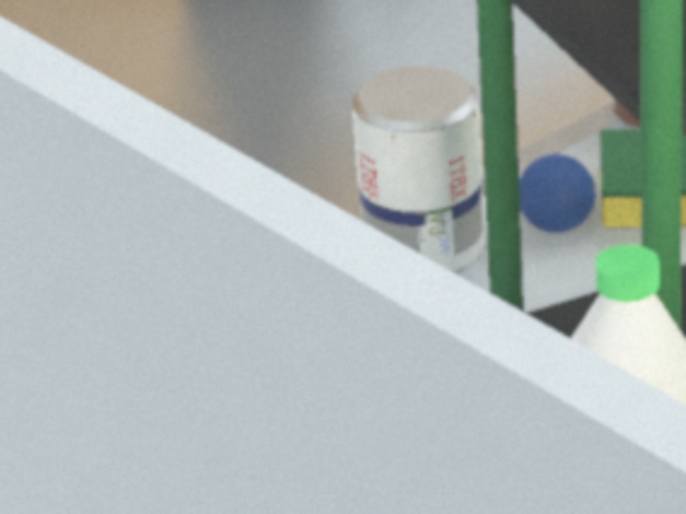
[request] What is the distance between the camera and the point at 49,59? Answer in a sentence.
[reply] That's 0.82 m.
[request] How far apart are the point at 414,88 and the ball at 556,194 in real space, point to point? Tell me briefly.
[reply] About 0.11 m, straight-line.
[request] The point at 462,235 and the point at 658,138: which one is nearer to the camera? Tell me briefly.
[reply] The point at 658,138, by the look of it.
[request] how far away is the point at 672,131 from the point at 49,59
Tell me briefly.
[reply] Approximately 0.48 m.
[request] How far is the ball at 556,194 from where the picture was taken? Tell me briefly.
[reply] Estimated at 1.57 m.
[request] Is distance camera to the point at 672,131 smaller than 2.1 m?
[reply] yes
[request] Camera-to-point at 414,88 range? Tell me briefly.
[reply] About 1.54 m from the camera.
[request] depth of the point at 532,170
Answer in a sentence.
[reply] Its depth is about 1.58 m.
